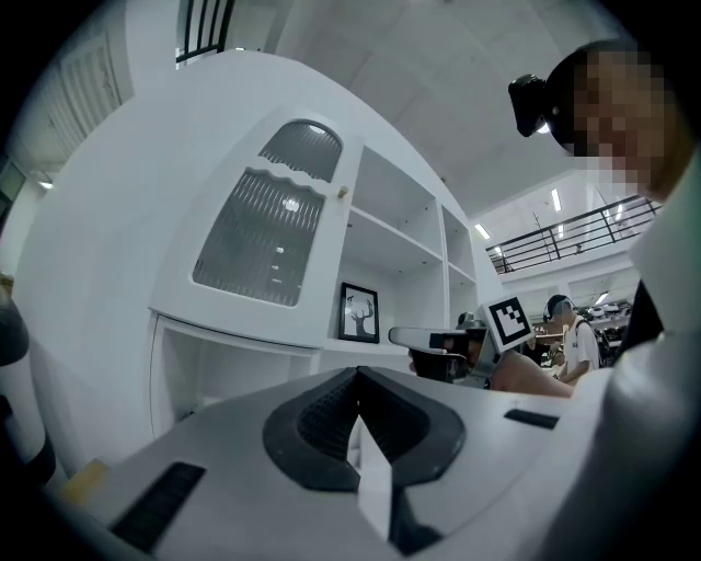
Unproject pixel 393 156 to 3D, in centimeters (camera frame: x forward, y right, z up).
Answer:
(104.0, 29.8, 93.7)

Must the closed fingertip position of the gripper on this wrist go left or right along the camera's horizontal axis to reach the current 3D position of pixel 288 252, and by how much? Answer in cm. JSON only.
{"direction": "left", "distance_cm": 12.4}

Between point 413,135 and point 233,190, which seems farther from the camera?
point 413,135

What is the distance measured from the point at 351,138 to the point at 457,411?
0.64 m

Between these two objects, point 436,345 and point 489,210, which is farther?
point 489,210

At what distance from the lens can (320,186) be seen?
0.33 m

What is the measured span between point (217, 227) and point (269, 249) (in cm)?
10.2

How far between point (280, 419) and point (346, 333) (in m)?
0.47

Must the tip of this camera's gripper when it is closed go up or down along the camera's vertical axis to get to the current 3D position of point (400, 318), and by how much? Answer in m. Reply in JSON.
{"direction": "down", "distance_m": 0.096}

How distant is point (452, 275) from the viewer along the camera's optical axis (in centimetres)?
63.3

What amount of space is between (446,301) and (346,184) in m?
0.47

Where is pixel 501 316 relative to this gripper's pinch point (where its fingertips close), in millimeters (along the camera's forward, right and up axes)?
(53, 175, 11)

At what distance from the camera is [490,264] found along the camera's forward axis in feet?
5.19

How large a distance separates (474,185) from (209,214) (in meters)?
6.01

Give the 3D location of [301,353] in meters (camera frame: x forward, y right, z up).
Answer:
(0.266, -0.090, -0.124)

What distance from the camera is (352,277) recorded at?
2.017 ft

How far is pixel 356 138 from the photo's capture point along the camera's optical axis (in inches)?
17.39

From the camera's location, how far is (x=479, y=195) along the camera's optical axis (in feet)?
13.41

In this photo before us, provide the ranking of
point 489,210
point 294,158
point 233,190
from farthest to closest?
point 489,210 > point 294,158 > point 233,190

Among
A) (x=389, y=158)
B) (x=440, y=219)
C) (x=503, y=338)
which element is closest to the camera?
(x=503, y=338)

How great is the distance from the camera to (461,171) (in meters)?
3.71

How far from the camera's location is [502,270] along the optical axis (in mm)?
3308

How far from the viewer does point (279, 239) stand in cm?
27.8

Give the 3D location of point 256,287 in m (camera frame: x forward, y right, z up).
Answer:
(0.245, -0.157, -0.010)

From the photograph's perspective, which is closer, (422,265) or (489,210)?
(422,265)

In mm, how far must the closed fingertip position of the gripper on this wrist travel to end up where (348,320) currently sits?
433
